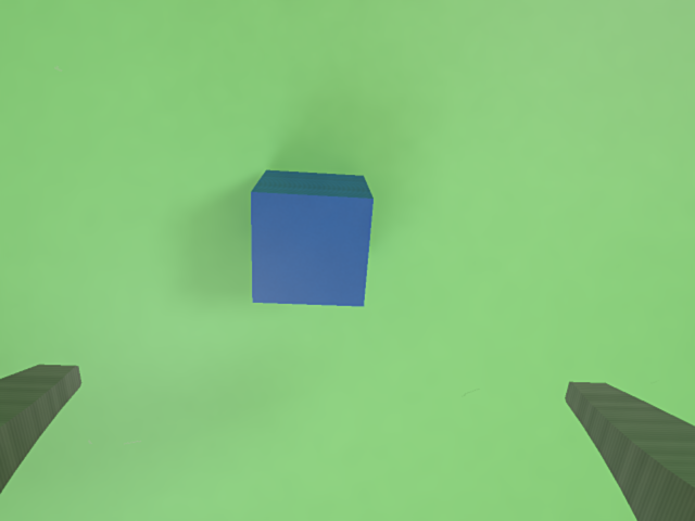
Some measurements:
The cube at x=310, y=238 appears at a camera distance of 11.5 centimetres.
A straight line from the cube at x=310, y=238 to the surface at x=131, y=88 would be 7.0 centimetres long.
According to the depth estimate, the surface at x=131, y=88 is 12.8 centimetres from the camera.
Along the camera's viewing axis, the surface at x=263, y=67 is 12.7 centimetres out.
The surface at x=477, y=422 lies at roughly 18.0 centimetres from the camera.
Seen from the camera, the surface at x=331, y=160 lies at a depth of 13.8 centimetres.
